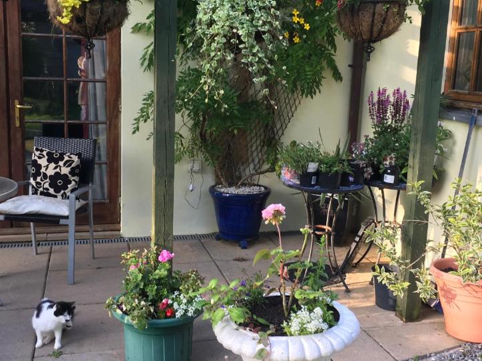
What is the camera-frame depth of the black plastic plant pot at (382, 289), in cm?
335.7
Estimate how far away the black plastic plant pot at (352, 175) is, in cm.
363.9
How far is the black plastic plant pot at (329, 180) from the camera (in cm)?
351.0
